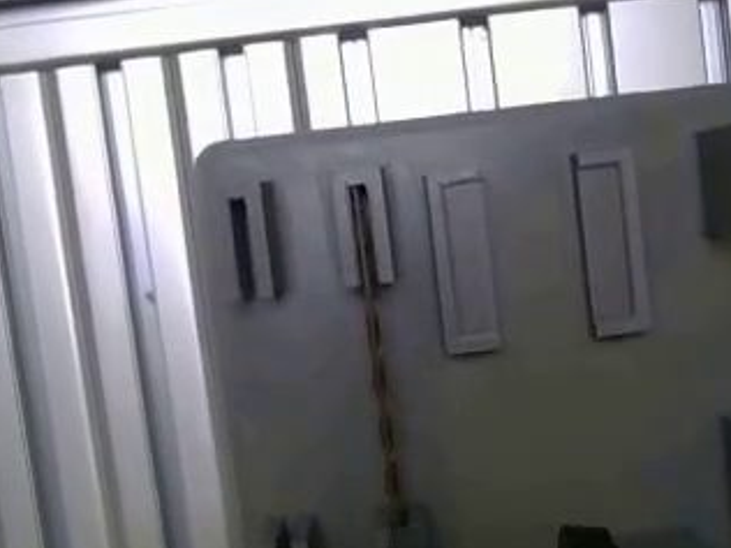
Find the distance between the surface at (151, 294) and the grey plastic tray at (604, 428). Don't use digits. Six inches
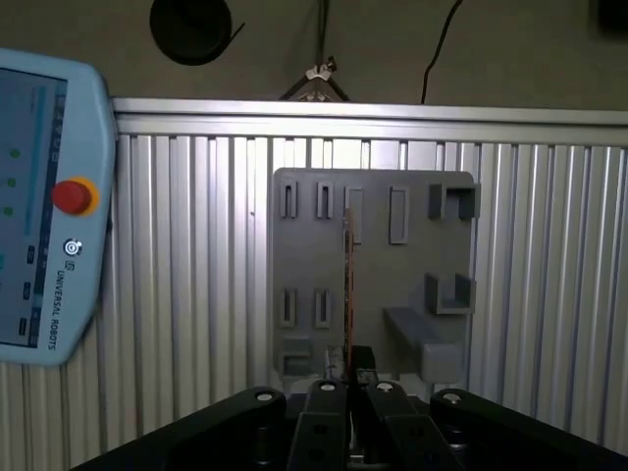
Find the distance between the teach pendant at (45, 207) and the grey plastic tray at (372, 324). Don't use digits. Thirteen inches
